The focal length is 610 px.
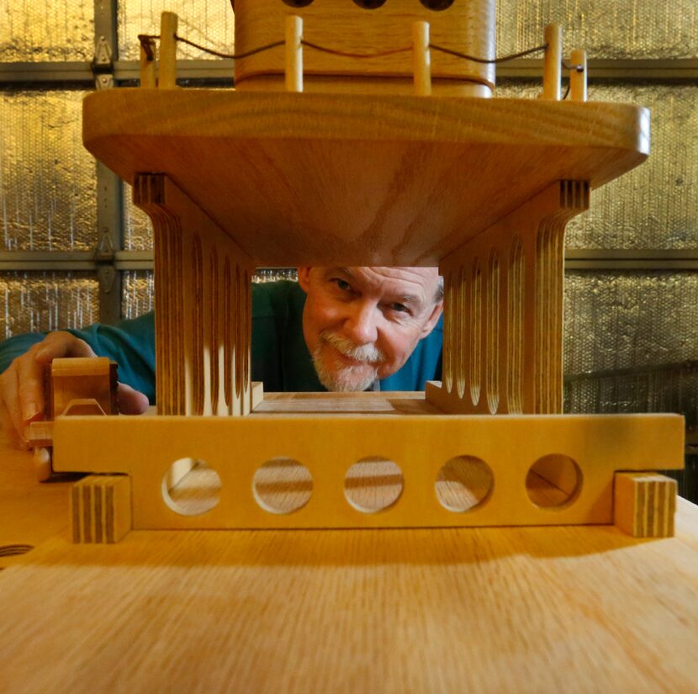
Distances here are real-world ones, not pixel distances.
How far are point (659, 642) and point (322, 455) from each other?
0.76 ft

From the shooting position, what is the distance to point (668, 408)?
264 cm

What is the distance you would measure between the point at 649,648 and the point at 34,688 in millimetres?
264

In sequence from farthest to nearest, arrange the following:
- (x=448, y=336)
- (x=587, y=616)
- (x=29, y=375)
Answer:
(x=448, y=336) > (x=29, y=375) > (x=587, y=616)

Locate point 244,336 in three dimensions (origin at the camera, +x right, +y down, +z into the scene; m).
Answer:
(-0.16, -0.02, 0.94)

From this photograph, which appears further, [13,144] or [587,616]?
[13,144]

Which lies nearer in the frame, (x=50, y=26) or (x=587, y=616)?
(x=587, y=616)

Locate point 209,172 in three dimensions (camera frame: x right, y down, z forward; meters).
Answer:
(-0.11, -0.14, 0.49)

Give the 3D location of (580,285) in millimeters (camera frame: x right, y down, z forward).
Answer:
(980, -260, 2600)

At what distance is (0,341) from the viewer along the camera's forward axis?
255 centimetres

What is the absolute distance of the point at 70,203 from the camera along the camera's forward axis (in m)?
2.54

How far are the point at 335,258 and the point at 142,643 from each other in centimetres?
80

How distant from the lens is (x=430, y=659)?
27 cm

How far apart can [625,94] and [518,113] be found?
2.57m

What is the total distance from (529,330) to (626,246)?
230 centimetres

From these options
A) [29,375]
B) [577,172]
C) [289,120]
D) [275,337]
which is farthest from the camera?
[275,337]

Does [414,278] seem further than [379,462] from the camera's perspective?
Yes

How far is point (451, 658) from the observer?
268 mm

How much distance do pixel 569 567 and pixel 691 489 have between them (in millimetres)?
2633

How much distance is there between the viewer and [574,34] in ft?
8.36

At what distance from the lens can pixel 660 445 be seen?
1.48ft

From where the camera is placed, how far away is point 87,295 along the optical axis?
2.55 m

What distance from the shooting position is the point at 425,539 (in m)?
0.42
